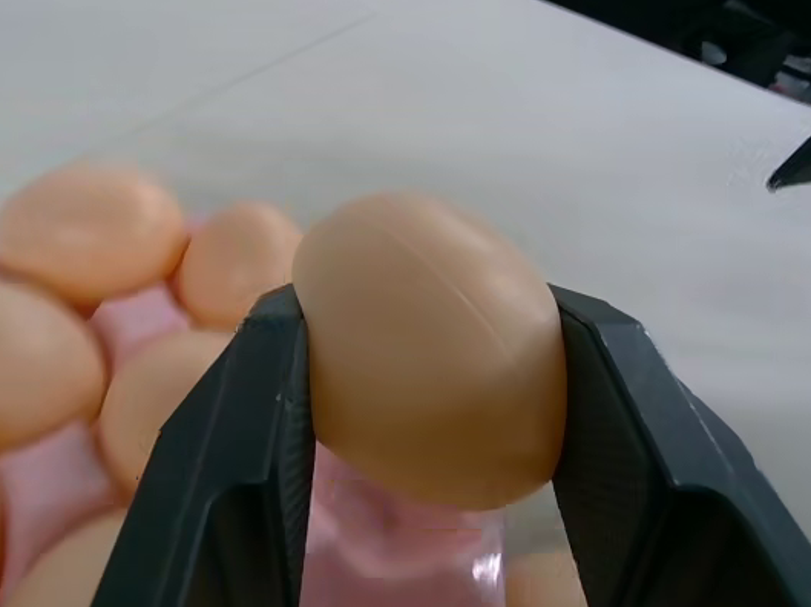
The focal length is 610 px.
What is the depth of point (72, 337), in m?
0.130
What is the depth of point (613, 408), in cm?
6.7
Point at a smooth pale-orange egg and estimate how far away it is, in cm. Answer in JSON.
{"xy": [439, 373], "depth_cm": 7.6}
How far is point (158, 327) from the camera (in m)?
0.144
